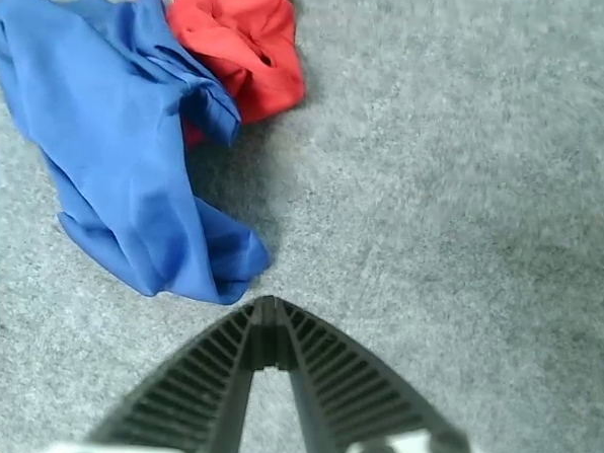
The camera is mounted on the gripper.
- more remote of the surface at column 183, row 403 and the red shirt at column 242, row 48: The red shirt at column 242, row 48
- distance the crumpled blue shirt at column 131, row 159 to the red shirt at column 242, row 48: 9.2 centimetres
- point-to-point distance the surface at column 183, row 403–the surface at column 506, row 349: 24.6 centimetres
- viewer distance to the crumpled blue shirt at column 131, row 159: 26.5 centimetres
- closer one (the surface at column 247, row 334, the surface at column 234, row 167): The surface at column 247, row 334
